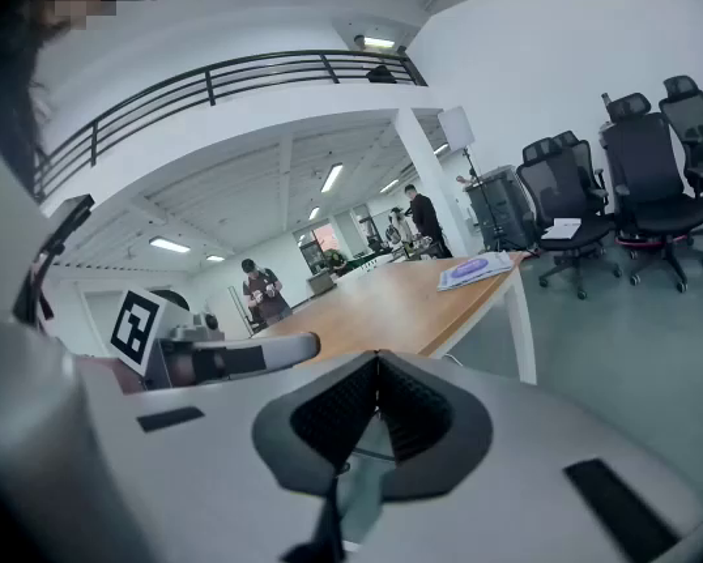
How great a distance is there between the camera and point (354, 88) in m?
1.737

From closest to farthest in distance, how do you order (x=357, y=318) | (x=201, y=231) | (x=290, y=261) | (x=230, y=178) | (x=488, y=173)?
(x=357, y=318), (x=488, y=173), (x=230, y=178), (x=201, y=231), (x=290, y=261)

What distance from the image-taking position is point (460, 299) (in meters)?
0.461

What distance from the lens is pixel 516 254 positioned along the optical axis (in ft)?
1.631

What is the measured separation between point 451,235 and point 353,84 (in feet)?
7.809

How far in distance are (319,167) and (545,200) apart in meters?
3.645

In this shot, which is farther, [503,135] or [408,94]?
[408,94]

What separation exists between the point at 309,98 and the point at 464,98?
84.10 inches

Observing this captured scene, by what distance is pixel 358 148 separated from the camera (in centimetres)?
325.7

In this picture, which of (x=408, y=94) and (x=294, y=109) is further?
(x=408, y=94)

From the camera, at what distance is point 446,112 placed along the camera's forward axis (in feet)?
4.413

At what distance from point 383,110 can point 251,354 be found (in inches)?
112.55

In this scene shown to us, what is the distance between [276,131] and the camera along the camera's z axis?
164.7 cm

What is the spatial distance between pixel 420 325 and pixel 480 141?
2991 millimetres

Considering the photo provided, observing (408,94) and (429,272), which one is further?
(408,94)

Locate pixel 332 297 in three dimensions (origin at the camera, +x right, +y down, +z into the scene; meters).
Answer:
(-0.114, 0.095, 1.192)

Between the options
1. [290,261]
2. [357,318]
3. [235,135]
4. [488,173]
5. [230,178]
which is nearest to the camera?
[357,318]

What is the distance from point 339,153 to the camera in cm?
319.6

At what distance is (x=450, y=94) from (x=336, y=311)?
11.037 ft

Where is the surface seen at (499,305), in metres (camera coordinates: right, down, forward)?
(1.282, 0.242, 1.456)

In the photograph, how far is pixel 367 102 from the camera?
1.807 m

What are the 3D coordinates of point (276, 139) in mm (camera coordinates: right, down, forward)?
(-1010, -1770, 2077)

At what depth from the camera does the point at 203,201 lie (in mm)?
2686
